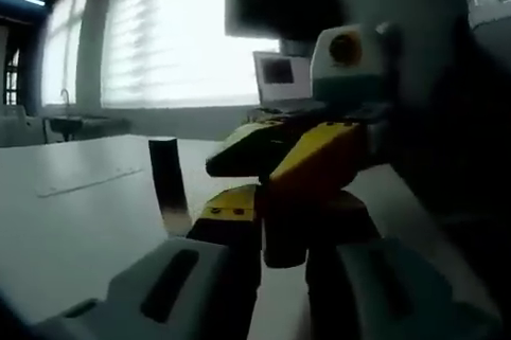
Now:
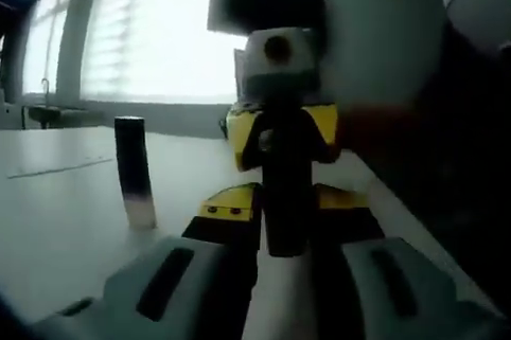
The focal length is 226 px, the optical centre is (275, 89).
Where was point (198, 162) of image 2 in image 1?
hidden
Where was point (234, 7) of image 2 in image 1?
[250, 10]
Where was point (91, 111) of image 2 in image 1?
[114, 119]
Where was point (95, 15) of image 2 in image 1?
[111, 25]
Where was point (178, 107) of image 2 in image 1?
[201, 110]
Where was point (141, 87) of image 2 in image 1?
[163, 92]
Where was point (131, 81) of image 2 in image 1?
[152, 87]
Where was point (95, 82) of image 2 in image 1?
[116, 90]
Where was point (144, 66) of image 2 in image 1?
[164, 71]
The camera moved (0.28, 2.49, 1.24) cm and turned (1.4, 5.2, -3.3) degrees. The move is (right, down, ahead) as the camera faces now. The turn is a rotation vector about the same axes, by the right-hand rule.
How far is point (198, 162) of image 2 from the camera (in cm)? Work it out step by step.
In image 1: hidden, so can't triangulate
Estimated depth ≈ 50.4 cm
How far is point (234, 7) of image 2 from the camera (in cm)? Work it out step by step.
In image 1: (250, 10)
Lens distortion: small
Corrected for the turn = (250, 10) rotated by (-1.4, -5.2, 3.3) degrees = (234, 13)
Disparity in y = 13 - 7 = 6 px, too small to triangulate
Estimated depth ≈ 90.7 cm
